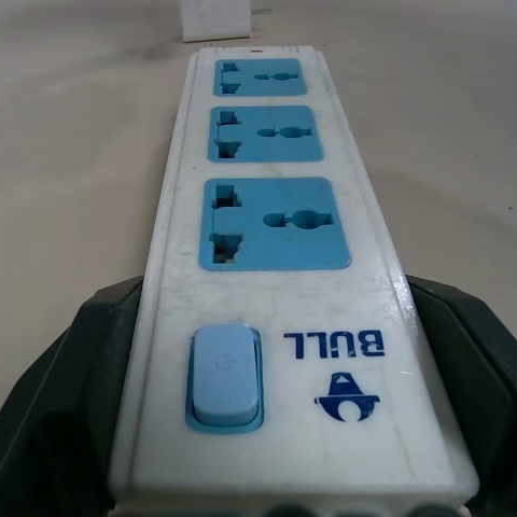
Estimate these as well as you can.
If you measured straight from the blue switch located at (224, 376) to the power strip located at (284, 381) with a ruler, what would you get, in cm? 1.1 centimeters.
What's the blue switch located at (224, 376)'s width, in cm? 1.2 centimeters.
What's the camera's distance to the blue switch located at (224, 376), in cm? 7.0 centimeters.
